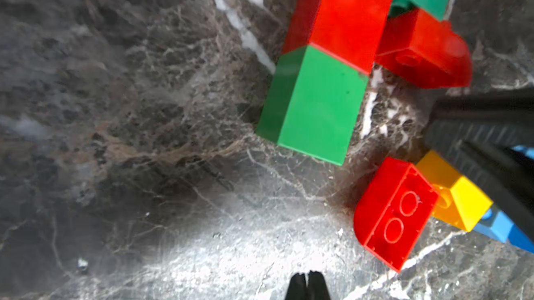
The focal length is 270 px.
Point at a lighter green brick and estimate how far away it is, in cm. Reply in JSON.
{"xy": [318, 89], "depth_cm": 10.9}
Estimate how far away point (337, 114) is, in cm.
11.3
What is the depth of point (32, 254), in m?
0.101
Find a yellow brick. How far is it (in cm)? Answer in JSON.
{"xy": [464, 203], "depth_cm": 15.2}
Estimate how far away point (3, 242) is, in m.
0.097
